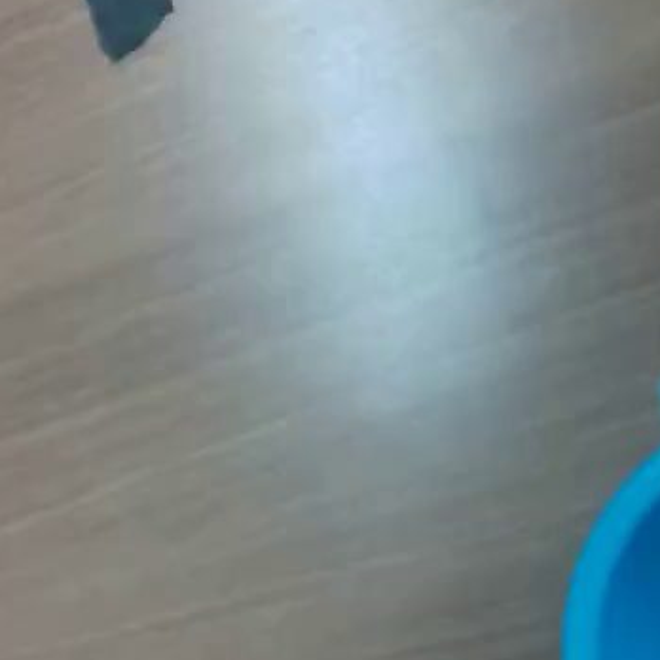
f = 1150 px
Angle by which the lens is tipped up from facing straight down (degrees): 16
